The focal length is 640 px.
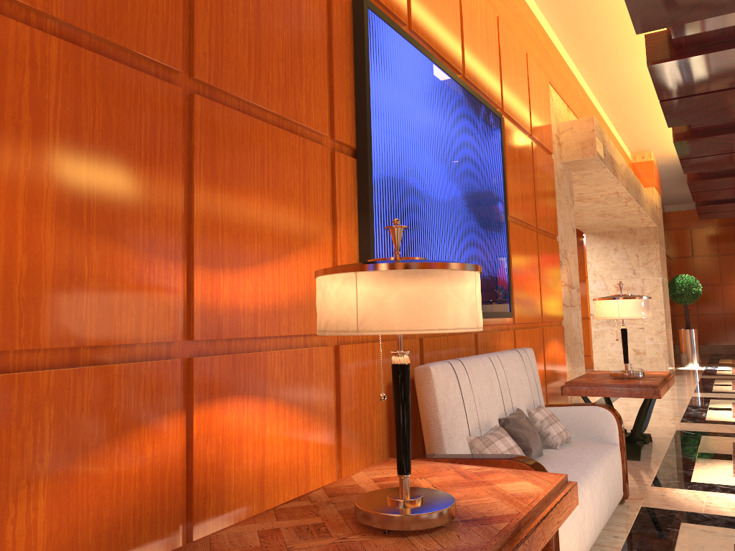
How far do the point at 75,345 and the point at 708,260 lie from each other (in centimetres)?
1881

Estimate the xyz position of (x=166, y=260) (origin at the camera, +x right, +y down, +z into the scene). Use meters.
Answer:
(-0.57, 0.03, 1.80)

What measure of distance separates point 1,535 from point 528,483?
4.80ft

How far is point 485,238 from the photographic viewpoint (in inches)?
159

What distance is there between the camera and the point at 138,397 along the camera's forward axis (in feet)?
5.49

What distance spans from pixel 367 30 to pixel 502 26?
249 centimetres

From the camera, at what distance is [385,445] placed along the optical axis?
2.81 metres

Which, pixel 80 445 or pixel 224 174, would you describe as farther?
pixel 224 174

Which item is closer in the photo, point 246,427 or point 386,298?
point 386,298

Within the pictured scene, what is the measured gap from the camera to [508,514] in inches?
67.3

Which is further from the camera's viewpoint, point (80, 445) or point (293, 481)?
point (293, 481)

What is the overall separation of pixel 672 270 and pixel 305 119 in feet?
58.3

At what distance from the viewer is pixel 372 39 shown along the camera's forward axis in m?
2.89

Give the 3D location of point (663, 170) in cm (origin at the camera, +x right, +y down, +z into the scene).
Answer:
(635, -171, 1363)

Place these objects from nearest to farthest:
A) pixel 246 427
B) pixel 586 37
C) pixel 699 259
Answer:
pixel 246 427 → pixel 586 37 → pixel 699 259

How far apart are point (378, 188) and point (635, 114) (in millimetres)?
8234

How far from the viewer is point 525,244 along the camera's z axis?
16.5 ft

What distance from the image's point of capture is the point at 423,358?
3228 mm

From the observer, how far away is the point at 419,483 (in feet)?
6.74

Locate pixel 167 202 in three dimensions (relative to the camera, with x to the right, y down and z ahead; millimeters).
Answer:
(-570, -135, 1815)

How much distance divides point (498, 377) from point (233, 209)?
189 centimetres

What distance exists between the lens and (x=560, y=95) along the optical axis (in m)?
6.81

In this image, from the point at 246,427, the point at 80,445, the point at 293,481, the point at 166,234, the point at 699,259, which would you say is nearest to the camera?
the point at 80,445
